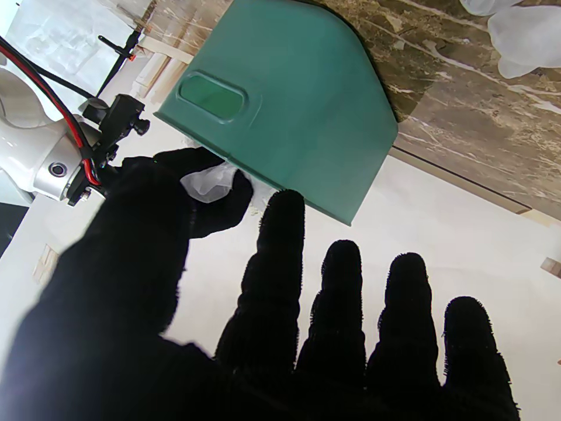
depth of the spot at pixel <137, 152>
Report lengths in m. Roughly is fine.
around 0.91 m
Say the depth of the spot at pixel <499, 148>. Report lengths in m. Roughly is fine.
around 0.30 m
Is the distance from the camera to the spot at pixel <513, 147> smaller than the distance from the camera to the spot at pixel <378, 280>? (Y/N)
Y
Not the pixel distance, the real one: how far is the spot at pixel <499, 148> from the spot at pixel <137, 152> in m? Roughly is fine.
around 0.87 m
